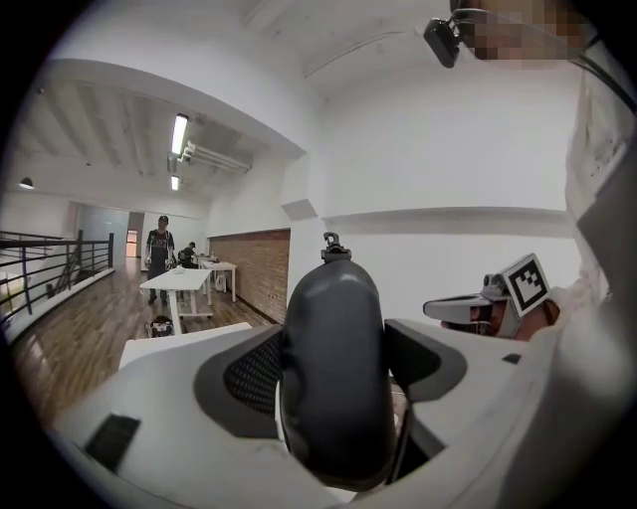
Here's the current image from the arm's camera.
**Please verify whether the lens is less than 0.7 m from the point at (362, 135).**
no

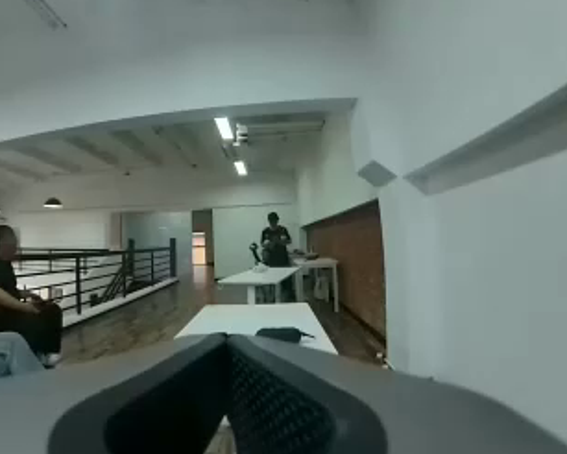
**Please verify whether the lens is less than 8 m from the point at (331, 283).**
yes

